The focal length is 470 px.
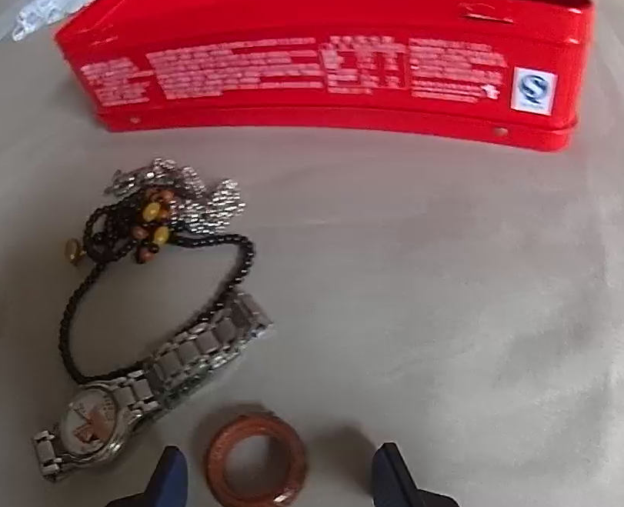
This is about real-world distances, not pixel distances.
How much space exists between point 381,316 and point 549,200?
0.083 m

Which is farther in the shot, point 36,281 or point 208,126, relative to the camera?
point 208,126

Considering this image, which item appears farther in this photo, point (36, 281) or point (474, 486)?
point (36, 281)

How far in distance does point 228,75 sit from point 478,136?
0.111 m

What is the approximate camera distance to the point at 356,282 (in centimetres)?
15.7

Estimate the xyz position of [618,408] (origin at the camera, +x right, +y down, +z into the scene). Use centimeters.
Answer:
(9.3, 4.2, 11.5)

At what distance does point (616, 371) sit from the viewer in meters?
0.122

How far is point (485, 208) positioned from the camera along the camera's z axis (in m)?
0.168

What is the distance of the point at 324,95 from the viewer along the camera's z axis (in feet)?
0.648

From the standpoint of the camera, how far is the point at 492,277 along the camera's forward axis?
149mm

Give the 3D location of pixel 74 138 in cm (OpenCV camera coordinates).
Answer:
(-14.2, -7.5, 25.7)

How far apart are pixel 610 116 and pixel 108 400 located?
0.817ft

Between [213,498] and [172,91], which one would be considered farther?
[172,91]

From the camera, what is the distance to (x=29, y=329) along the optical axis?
0.566ft

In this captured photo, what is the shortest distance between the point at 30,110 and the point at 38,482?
0.288m

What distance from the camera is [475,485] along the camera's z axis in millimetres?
111

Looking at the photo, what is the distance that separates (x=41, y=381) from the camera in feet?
0.511

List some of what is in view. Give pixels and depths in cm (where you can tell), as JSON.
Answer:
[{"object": "steel-link watch", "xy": [125, 402], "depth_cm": 14.0}, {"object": "brown ring", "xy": [254, 465]}, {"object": "matte beige bed", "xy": [548, 311], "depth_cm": 13.8}]
